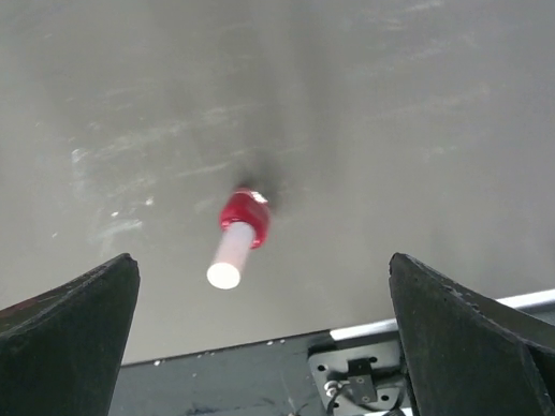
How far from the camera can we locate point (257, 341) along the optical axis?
0.337 metres

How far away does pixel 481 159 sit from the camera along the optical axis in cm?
25.6

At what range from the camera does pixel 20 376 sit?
0.268 feet

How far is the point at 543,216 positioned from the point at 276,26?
20.4cm

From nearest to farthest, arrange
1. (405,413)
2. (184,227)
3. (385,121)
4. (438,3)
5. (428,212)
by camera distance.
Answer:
(438,3) → (385,121) → (428,212) → (184,227) → (405,413)

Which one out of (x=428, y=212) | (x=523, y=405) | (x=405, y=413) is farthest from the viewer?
(x=405, y=413)

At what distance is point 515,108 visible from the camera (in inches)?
9.51

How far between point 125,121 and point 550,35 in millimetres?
253

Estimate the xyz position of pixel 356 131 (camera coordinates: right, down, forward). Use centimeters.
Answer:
(4.9, -4.7, 25.7)

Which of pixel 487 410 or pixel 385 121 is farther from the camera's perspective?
pixel 385 121

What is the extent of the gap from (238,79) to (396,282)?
0.544 ft

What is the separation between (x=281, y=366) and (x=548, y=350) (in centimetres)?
29.3

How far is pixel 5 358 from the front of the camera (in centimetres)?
7.7

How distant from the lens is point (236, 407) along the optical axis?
1.190 ft

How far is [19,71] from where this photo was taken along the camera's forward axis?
265mm

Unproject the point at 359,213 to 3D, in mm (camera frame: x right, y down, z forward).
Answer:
(54, 4, 280)

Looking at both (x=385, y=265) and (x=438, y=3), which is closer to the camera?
(x=438, y=3)

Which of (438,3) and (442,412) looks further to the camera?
(438,3)

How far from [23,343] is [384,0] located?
0.228m

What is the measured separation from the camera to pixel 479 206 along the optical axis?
0.268 metres

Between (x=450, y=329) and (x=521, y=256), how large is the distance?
217mm

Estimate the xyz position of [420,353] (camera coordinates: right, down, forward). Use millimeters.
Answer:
(40, 40, 116)

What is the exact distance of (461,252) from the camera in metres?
0.283
